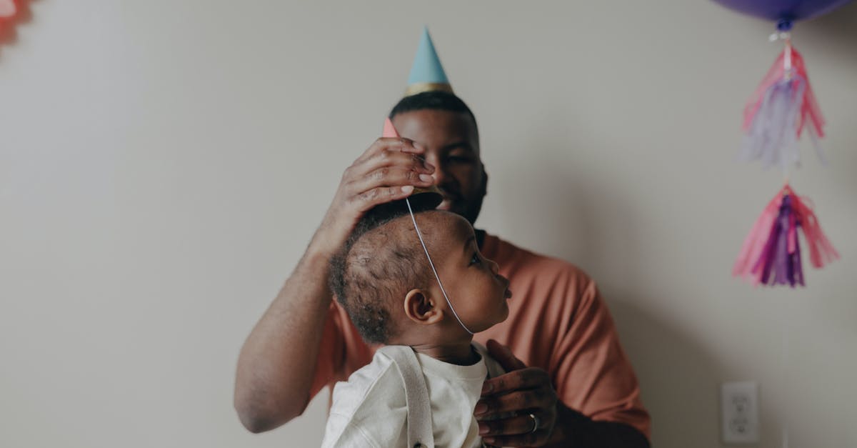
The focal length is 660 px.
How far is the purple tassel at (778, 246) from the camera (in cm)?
119.6
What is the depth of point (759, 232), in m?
1.222
